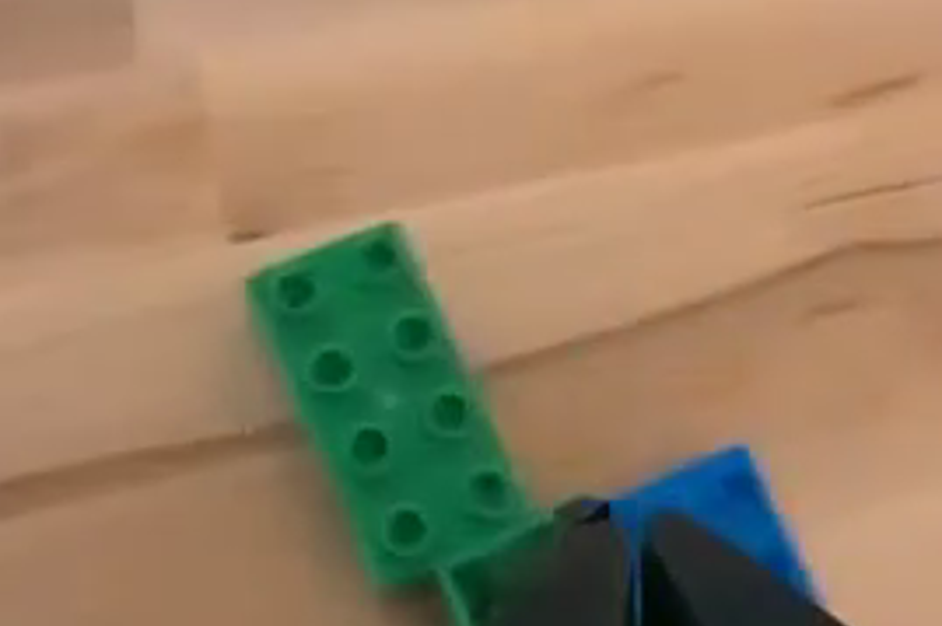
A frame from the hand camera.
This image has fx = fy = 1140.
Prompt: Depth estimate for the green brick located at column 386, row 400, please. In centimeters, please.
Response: 20.9 centimeters

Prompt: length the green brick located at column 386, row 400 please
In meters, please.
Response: 0.064 meters

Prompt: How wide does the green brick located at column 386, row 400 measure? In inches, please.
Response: 1.2 inches

